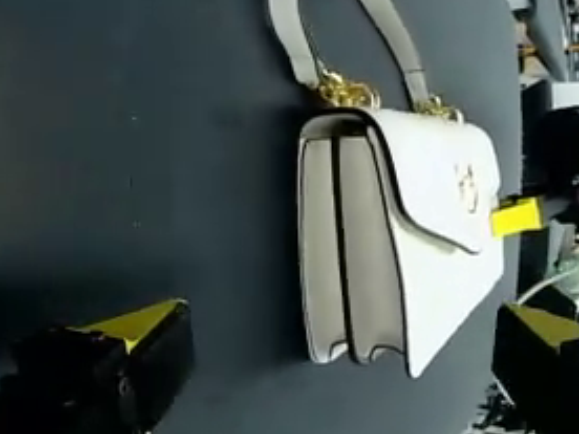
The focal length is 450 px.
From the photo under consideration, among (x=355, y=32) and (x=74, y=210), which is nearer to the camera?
(x=74, y=210)

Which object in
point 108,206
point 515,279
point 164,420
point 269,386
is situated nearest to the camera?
point 108,206

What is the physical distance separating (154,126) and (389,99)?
7.85 inches

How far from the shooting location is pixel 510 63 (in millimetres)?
691

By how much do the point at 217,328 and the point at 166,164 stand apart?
76 millimetres

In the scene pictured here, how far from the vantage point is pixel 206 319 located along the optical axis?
19.0 cm

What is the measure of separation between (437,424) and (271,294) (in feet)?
1.19

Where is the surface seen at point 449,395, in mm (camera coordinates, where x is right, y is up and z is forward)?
(187, -223, 487)

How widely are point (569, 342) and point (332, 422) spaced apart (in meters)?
0.23

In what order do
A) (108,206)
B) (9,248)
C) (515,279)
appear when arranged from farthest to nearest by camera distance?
(515,279) → (108,206) → (9,248)

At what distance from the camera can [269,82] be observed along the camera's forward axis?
210mm

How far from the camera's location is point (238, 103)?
0.20 m

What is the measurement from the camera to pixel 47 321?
0.13 meters

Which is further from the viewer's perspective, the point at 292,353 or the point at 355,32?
the point at 355,32

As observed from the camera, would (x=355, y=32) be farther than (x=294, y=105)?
Yes

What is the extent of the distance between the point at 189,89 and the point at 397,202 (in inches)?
4.10

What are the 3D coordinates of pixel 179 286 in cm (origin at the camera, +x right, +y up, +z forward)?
(-4.5, -2.9, 17.8)

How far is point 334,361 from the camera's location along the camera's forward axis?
0.28 meters

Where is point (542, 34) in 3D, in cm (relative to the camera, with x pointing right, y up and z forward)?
(88.2, 62.5, 127.8)

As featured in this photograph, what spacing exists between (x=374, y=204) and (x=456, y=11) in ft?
1.15

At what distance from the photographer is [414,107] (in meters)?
0.34

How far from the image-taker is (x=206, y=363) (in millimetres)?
192

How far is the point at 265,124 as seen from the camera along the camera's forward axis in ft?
0.69
